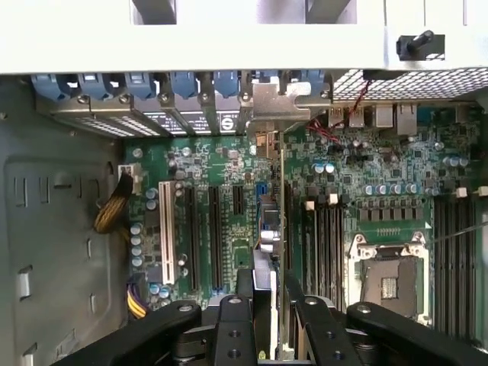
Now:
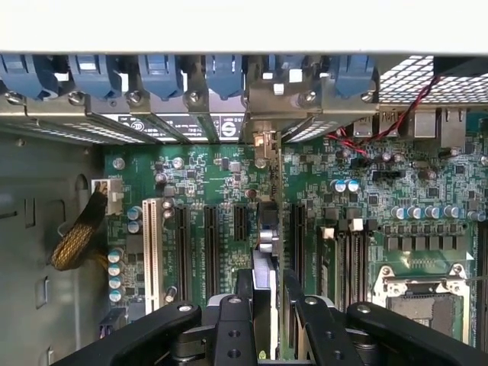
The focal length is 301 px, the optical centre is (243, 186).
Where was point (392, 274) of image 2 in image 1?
[364, 241]
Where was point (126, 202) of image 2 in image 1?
[144, 185]
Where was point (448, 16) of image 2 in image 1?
[355, 47]
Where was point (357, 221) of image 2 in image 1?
[332, 196]
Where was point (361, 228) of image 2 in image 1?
[336, 201]
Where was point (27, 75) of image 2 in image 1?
[97, 84]
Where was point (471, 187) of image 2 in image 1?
[427, 169]
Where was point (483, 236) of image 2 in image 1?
[437, 208]
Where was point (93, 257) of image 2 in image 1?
[119, 230]
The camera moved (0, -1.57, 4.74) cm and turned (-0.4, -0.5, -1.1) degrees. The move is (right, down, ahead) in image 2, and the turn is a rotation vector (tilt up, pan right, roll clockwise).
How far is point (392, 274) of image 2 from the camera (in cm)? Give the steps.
Same point in image 1: (364, 241)
Lens distortion: small
Corrected for the turn = (364, 241) rotated by (0.4, 0.5, 1.1) degrees = (366, 241)
Shift in y = 241 - 274 = -33 px
Pixels from centre = 241 - 186 = 55 px
Depth = (focal length * move down - pixels from centre * move ahead) / shift = (301 * (-1.57) - 55 * 4.74) / (-33) = (-472.57 - 260.7) / (-33) = -733.27 / (-33) = 22.2 cm
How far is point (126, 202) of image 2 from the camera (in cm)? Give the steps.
Same point in image 1: (144, 185)
Lens distortion: small
Corrected for the turn = (144, 185) rotated by (0.4, 0.5, 1.1) degrees = (147, 181)
Shift in x = 147 - 126 = 21 px
Pixels from centre = 147 - 243 = -96 px
Depth = (focal length * move right - pixels from centre * move ahead) / shift = (301 * 0 - (-96) * 4.74) / 21 = (0 - (-455.04)) / 21 = 455.04 / 21 = 21.7 cm
